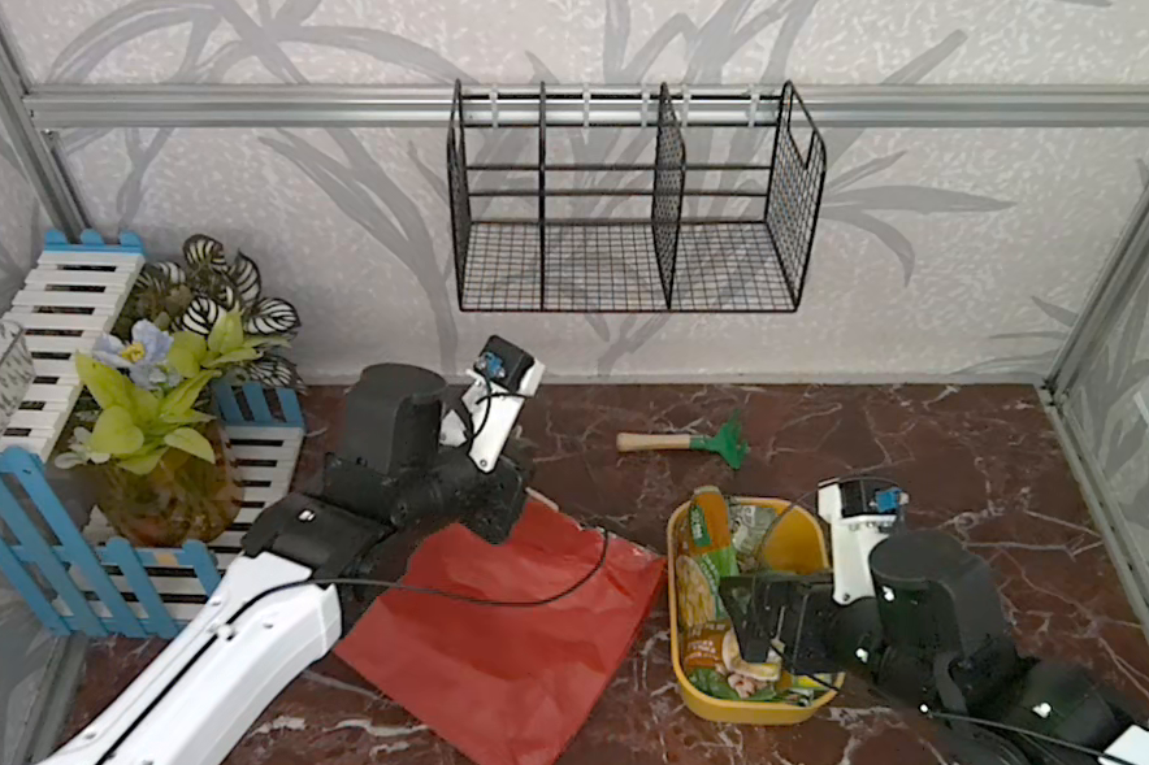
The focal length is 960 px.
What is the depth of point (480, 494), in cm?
71.3
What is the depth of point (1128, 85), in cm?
97.2
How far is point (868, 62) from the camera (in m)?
0.958
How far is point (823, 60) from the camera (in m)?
0.956
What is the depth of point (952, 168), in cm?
105.3
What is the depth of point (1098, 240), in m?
1.120
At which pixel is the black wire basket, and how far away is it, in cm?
(563, 198), 106.2 cm
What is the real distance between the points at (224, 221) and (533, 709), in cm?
64.9
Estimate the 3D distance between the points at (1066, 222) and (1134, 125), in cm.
12.6
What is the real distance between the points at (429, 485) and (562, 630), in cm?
28.2
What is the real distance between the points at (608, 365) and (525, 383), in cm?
57.0
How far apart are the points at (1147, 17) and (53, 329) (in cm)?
107.6
